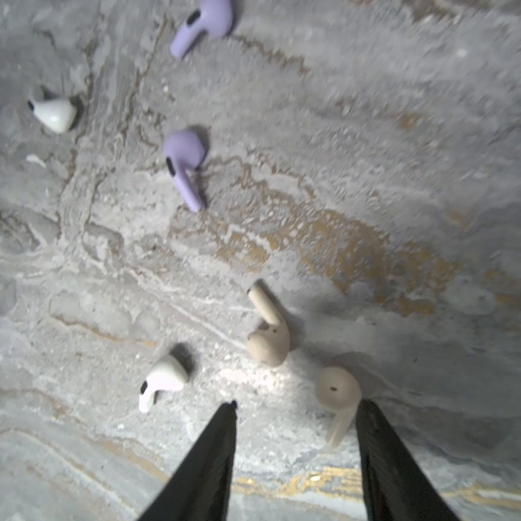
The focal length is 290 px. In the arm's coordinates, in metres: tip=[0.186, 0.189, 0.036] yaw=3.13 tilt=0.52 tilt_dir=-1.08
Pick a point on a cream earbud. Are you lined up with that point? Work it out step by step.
Cream earbud: pixel (337, 390)
Where the gripper would land: (312, 379)
Gap right in the picture ~ 0.011 m
Gap up in the picture ~ -0.001 m
Picture right, in the arm's axes = (cos(yaw), sin(yaw)) = (cos(3.13), sin(3.13)) = (-1.000, 0.012)
Picture up, in the arm's axes = (-sin(yaw), cos(yaw)) = (-0.012, -1.000)
Move = gap right * picture right + gap up * picture up = 0.011 * (-1.000, 0.012) + (-0.001) * (-0.012, -1.000) = (-0.011, 0.001) m
New position = tip + move = (0.186, 0.189) + (-0.011, 0.001) = (0.175, 0.190) m
Distance to move = sqrt((-0.011)**2 + 0.001**2) = 0.011 m
Lined up (within 0.02 m)? 0.011 < 0.02, so yes
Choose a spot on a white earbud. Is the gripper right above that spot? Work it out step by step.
White earbud: pixel (161, 377)
Where the gripper would land: (312, 379)
Gap right in the picture ~ -0.064 m
Gap up in the picture ~ 0.000 m
Picture right, in the arm's axes = (cos(yaw), sin(yaw)) = (cos(3.13), sin(3.13)) = (-1.000, 0.012)
Picture up, in the arm's axes = (-sin(yaw), cos(yaw)) = (-0.012, -1.000)
Move = gap right * picture right + gap up * picture up = -0.064 * (-1.000, 0.012) + 0.000 * (-0.012, -1.000) = (0.064, -0.001) m
New position = tip + move = (0.186, 0.189) + (0.064, -0.001) = (0.250, 0.188) m
Distance to move = sqrt(0.064**2 + (-0.001)**2) = 0.064 m
Lined up (within 0.02 m)? 0.064 >= 0.02, so no
